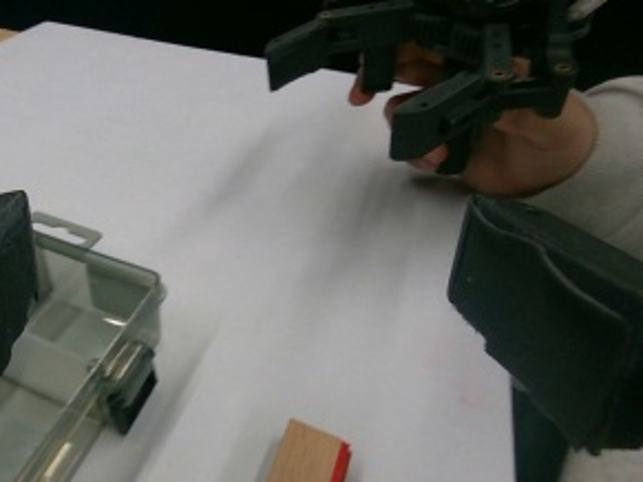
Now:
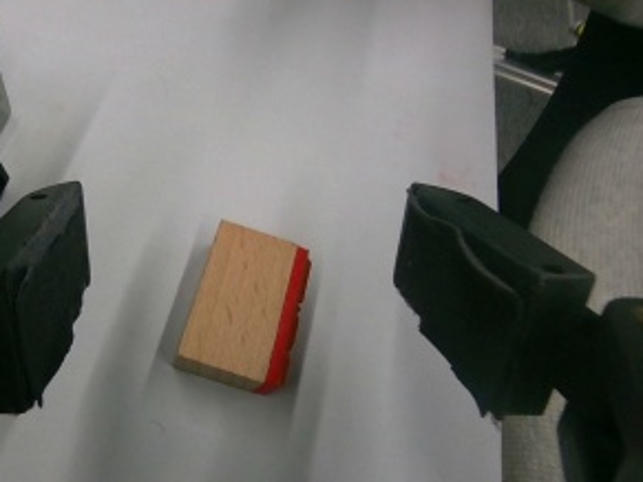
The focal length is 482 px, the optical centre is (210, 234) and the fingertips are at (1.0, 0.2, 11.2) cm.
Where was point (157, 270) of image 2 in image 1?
[247, 451]
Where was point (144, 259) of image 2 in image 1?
[238, 443]
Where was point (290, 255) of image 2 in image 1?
[336, 446]
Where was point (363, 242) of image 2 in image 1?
[395, 445]
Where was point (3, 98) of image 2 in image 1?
[159, 331]
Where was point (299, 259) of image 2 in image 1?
[342, 450]
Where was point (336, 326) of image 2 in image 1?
out of view
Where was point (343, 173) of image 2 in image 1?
[381, 391]
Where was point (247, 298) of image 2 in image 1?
[305, 473]
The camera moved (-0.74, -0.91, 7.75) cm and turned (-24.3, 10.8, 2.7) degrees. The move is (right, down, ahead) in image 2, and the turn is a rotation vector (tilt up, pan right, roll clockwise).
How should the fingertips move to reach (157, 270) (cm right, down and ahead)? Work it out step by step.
Same point in image 1: (247, 451)
Lens distortion: small
Corrected for the turn = (247, 451) rotated by (24.3, -10.8, -2.7) degrees = (160, 234)
Disparity in y = 234 - 270 = -36 px
Pixels from centre = 234 - 234 = 0 px
Depth = (focal length × move down - pixels from centre × move ahead) / disparity = (482 × (-0.91) - 0 × 7.75) / (-36) = (-438.62 - 0) / (-36) = -438.62 / (-36) = 12.2 cm
Right of the camera = (x - centre x) × depth / focal length = (157 - 210) × 12.2 / 482 = -1.3 cm
Down from the camera = (y - centre y) × depth / focal length = (270 - 234) × 12.2 / 482 = 0.9 cm
Offset = (right, down, depth) - fingertips = (-1.3, 0.9, 12.2) - (1.0, 0.2, 11.2) = (-2.3, 0.7, 1.0) cm
Between the fingers? maybe
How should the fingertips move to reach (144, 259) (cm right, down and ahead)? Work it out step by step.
Same point in image 1: (238, 443)
Lens distortion: small
Corrected for the turn = (238, 443) rotated by (24.3, -10.8, -2.7) degrees = (151, 227)
Disparity in y = 227 - 259 = -32 px
Pixels from centre = 227 - 234 = -7 px
Depth = (focal length × move down - pixels from centre × move ahead) / disparity = (482 × (-0.91) - (-7) × 7.75) / (-32) = (-438.62 - (-54.25)) / (-32) = -384.37 / (-32) = 12.0 cm
Right of the camera = (x - centre x) × depth / focal length = (144 - 210) × 12.0 / 482 = -1.6 cm
Down from the camera = (y - centre y) × depth / focal length = (259 - 234) × 12.0 / 482 = 0.6 cm
Offset = (right, down, depth) - fingertips = (-1.6, 0.6, 12.0) - (1.0, 0.2, 11.2) = (-2.6, 0.4, 0.8) cm
Between the fingers? maybe
